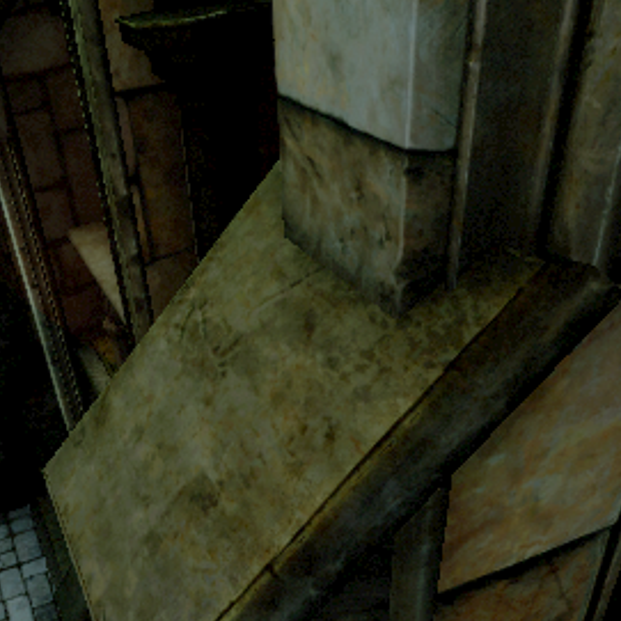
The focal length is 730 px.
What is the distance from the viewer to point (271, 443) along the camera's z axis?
1431 mm

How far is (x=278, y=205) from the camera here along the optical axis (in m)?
1.83

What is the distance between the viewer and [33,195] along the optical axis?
6.61 metres

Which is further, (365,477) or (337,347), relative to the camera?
(337,347)

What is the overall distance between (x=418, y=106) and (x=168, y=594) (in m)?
0.98

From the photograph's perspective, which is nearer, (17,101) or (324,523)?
(324,523)

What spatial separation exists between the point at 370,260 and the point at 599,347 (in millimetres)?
459

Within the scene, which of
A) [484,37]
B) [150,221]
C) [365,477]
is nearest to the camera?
[484,37]

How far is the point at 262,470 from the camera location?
1.41m

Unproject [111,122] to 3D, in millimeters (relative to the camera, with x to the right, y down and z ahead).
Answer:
(-1071, -969, 3978)

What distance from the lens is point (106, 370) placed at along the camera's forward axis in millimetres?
7002

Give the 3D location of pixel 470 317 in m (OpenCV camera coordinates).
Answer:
(0.25, 0.02, 1.30)

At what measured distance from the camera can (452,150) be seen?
1.27 m

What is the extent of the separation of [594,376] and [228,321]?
0.76 meters

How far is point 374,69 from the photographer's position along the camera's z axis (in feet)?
4.21

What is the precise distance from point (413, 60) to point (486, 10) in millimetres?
108

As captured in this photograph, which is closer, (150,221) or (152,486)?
(152,486)

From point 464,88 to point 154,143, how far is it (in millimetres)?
3199

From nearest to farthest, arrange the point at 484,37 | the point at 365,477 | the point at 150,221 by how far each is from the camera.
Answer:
1. the point at 484,37
2. the point at 365,477
3. the point at 150,221

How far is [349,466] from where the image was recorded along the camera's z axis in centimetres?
129

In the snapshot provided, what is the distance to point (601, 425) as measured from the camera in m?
1.62

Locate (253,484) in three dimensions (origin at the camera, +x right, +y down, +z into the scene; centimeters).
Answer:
(-11, 34, 140)

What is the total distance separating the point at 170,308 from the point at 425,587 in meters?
0.94
